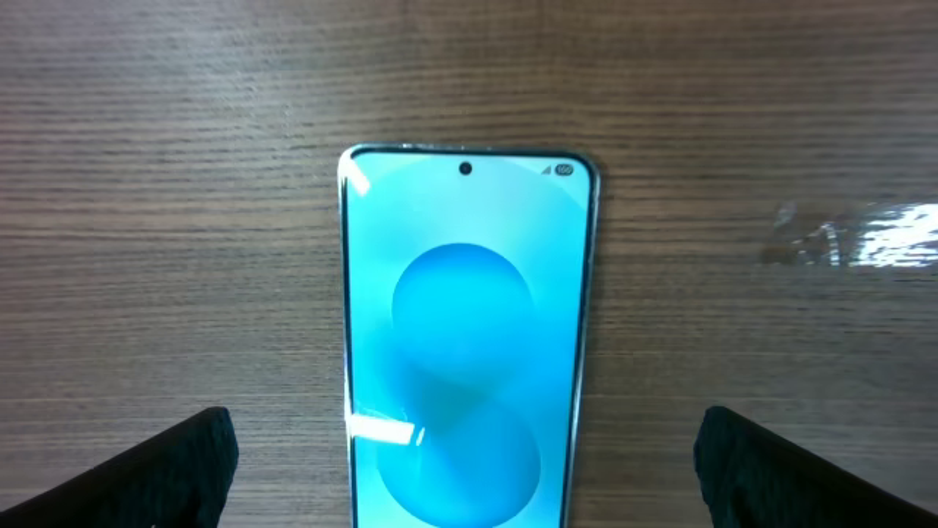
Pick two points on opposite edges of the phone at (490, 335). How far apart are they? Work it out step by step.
Physical size ≈ 7.5 cm
Opposite edges: (345, 335), (584, 335)
Size in pixels = 584 - 345 = 239 px
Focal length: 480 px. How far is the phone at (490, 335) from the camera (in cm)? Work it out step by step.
Depth = focal length * physical size / size in pixels = 480 * 7.5 / 239 = 15.1 cm
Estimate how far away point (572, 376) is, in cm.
14.9
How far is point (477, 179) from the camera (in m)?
0.14
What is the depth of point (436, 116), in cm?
13.6
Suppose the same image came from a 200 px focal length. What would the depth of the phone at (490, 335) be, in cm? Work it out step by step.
Depth = focal length * physical size / size in pixels = 200 * 7.5 / 239 = 6.3 cm
